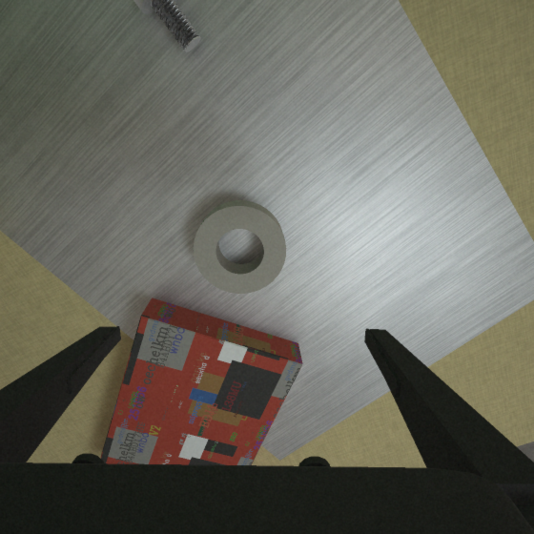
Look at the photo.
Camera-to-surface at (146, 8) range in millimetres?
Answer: 179
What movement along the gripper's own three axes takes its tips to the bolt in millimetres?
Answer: left by 41; up by 135; forward by 92
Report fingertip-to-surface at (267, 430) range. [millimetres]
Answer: 180
